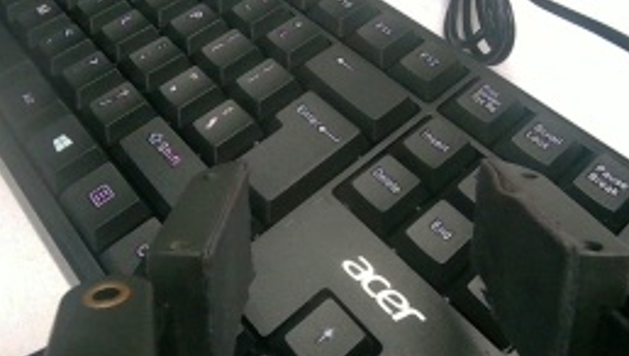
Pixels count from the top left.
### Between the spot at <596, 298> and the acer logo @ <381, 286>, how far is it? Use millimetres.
60 mm

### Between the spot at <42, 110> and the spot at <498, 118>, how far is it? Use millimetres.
133 mm

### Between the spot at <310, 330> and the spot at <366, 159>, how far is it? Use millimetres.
50 mm

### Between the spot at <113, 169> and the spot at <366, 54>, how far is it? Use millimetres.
83 mm

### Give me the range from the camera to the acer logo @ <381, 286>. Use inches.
4.9 in

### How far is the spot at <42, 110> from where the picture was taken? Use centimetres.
15.9 cm

